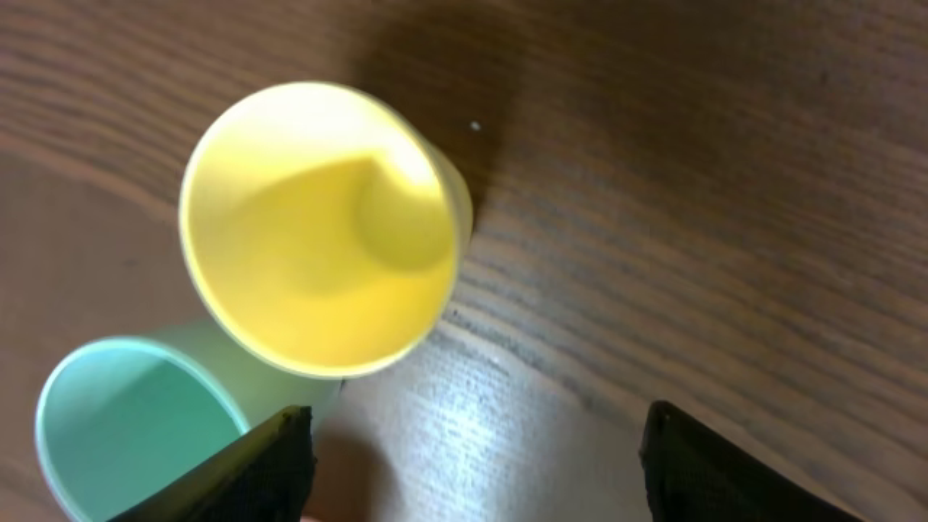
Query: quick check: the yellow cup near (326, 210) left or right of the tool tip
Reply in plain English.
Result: Left, judging by the image.
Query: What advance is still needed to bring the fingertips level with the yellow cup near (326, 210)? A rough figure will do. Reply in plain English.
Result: That'd be 4 in.
